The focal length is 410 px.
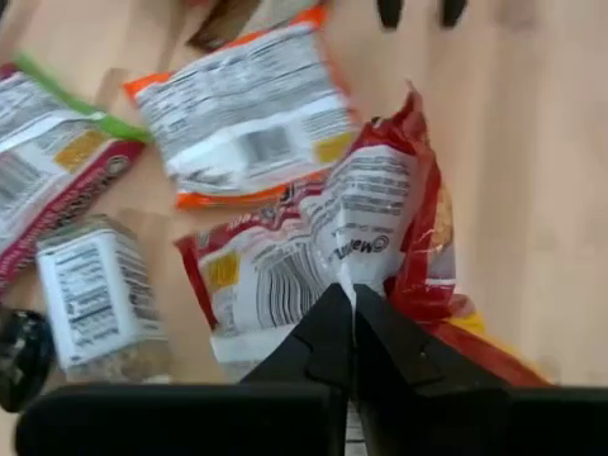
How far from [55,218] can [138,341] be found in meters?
0.101

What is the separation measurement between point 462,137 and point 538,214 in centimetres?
6.9

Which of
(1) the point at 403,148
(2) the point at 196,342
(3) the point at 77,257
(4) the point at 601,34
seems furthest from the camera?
(4) the point at 601,34

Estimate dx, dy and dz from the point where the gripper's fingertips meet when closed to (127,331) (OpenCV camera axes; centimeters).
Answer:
(-10.1, 3.3, 9.9)

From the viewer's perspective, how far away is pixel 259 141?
9.44 inches

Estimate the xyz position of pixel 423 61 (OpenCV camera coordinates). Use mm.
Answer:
(85, -118, 289)

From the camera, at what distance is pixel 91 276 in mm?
216

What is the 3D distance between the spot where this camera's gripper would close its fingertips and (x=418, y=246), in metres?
0.025

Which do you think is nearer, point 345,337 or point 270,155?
point 345,337

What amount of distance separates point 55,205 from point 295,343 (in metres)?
0.231

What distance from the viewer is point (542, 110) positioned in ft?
0.898

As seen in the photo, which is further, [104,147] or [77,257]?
[104,147]

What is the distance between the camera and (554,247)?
0.816 feet

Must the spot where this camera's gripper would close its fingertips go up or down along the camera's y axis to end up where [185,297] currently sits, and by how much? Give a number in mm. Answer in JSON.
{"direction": "down", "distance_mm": 23}

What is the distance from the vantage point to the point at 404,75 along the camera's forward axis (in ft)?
0.940

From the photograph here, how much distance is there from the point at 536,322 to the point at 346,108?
17.0 cm

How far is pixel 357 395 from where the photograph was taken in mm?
90

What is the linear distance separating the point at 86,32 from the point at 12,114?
9.8 cm

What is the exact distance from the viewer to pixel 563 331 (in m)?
0.235

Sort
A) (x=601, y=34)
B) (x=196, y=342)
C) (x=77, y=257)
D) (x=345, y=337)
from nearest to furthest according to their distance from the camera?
1. (x=345, y=337)
2. (x=77, y=257)
3. (x=196, y=342)
4. (x=601, y=34)

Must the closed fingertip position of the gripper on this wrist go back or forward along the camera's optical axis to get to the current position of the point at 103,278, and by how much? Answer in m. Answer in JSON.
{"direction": "forward", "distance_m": 0.107}

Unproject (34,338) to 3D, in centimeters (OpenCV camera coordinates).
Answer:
(-15.2, 6.3, 23.4)

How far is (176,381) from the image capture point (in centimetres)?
24.0

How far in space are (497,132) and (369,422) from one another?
244mm

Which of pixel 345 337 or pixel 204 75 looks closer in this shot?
pixel 345 337

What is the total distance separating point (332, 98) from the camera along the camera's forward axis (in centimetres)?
25.1

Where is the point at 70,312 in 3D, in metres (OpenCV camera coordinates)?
(-0.120, 0.043, 0.211)
